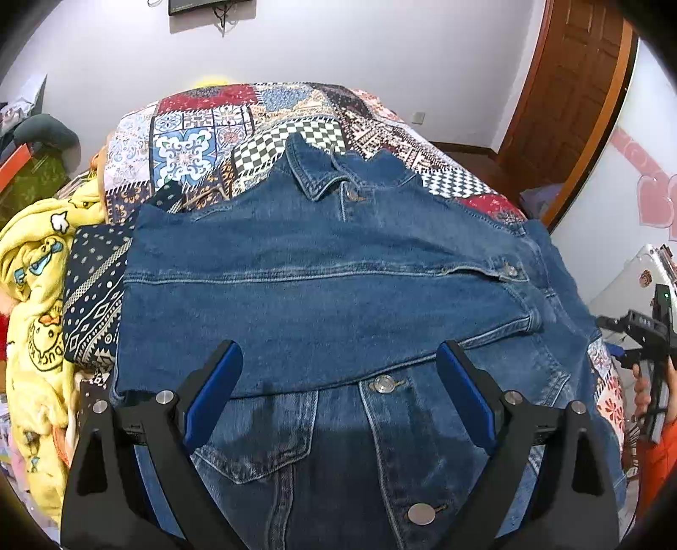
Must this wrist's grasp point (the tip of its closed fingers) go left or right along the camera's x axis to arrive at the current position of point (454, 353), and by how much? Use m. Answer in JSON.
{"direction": "right", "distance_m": 0.046}

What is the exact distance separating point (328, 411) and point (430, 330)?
0.335 feet

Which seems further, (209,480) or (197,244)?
(197,244)

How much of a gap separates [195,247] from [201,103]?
42.8 centimetres

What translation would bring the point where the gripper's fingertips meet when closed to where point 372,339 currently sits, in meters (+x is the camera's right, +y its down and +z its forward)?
(0.025, 0.014, 0.059)

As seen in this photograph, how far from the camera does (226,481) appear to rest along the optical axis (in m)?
0.115

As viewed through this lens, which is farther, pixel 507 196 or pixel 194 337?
pixel 507 196

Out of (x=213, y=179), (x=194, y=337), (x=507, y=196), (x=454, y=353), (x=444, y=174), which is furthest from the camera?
(x=507, y=196)

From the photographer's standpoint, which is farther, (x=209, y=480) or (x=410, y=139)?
(x=410, y=139)

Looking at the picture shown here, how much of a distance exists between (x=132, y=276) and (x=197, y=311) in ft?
0.274

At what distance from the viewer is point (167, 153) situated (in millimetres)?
359

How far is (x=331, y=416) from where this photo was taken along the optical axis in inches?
5.99

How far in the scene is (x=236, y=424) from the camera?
148mm

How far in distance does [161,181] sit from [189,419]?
0.454m

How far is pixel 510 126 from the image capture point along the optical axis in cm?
143.6

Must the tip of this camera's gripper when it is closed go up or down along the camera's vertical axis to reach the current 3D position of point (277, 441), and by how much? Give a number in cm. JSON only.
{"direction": "down", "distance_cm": 7.3}

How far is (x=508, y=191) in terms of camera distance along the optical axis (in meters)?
1.483

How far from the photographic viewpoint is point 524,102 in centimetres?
121.1

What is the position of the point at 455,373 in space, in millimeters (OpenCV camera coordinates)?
(43, 37, 86)

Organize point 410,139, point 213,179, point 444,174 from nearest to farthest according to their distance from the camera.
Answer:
point 213,179
point 444,174
point 410,139

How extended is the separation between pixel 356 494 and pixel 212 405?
10.5 centimetres

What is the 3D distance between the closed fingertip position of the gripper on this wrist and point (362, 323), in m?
0.070

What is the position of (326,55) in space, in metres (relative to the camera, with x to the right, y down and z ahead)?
(-0.065, -1.074, 0.943)

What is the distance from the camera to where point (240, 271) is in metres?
0.214

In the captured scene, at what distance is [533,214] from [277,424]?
64.41 inches

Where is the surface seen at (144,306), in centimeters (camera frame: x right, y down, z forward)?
(-16.9, 2.8, 17.8)

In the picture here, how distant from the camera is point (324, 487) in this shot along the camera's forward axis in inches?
4.59
